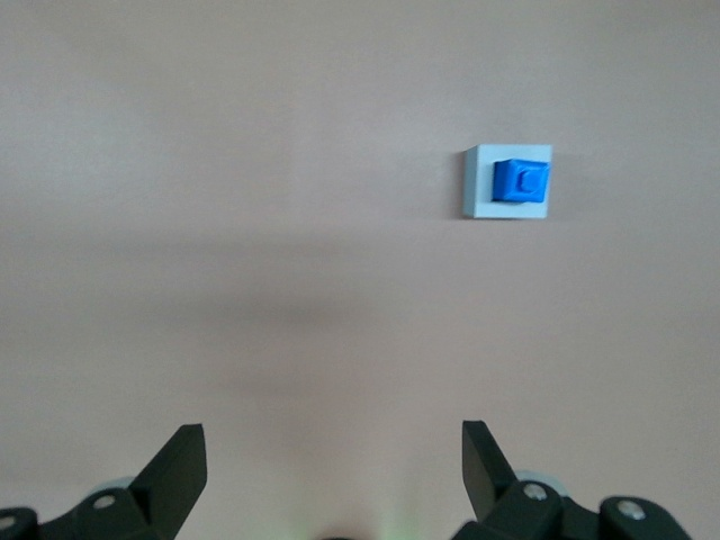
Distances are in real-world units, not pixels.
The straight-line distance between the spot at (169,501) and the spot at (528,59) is 0.656m.
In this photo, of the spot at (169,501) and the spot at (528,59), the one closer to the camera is the spot at (169,501).
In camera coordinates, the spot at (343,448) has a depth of 0.701m.
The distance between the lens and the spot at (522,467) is 0.700m.
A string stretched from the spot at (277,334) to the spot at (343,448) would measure 0.217m.
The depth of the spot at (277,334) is 0.670m.
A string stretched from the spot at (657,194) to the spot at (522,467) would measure 0.469m.
